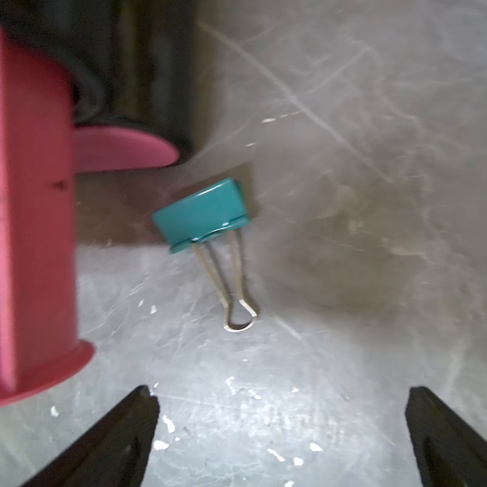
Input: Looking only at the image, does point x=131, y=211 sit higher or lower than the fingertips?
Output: Higher.
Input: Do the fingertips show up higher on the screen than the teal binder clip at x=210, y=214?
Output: No.
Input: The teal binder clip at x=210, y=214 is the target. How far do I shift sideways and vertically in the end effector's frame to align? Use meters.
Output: 0.04 m left, 0.03 m up.
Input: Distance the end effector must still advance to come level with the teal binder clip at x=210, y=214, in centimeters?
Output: 8 cm.
